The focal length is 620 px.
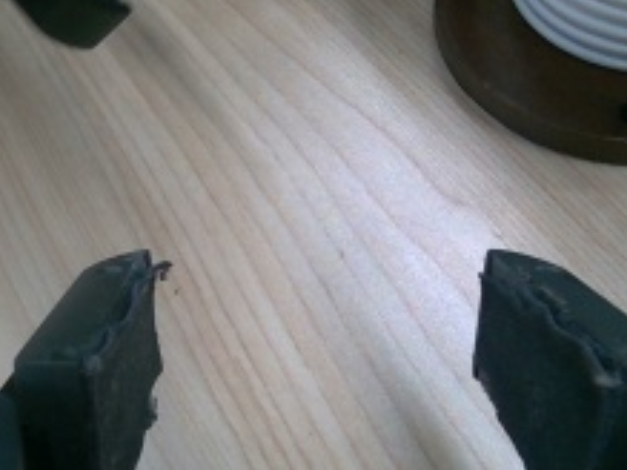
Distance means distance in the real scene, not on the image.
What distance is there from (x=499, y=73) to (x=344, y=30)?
0.054 meters

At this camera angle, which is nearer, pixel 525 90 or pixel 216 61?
pixel 525 90

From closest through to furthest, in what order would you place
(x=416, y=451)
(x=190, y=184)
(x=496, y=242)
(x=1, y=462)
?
(x=1, y=462) < (x=416, y=451) < (x=496, y=242) < (x=190, y=184)

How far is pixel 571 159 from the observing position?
17.3cm

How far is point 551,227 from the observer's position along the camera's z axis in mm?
165

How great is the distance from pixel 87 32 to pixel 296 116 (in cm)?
7.3

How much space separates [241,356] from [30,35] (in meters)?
0.150

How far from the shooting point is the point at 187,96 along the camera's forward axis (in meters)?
0.202

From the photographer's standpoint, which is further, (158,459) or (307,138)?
(307,138)

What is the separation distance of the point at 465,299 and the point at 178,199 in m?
0.087

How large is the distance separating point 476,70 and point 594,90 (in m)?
0.030

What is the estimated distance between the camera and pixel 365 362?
156 millimetres

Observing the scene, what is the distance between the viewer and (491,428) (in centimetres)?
14.6

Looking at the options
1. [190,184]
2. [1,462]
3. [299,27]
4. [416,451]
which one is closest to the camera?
[1,462]

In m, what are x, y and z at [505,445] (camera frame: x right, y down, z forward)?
(0.044, 0.048, 0.144)

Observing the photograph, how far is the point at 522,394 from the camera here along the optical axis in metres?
0.088

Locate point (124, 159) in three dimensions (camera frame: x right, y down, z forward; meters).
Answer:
(-0.060, -0.024, 0.194)

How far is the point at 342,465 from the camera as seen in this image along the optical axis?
14.6cm

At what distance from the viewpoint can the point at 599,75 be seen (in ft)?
0.556

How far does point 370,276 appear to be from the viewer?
0.545 ft

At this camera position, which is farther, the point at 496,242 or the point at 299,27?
the point at 299,27

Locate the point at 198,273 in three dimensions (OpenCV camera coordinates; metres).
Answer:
(-0.032, 0.011, 0.173)

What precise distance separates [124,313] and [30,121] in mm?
156
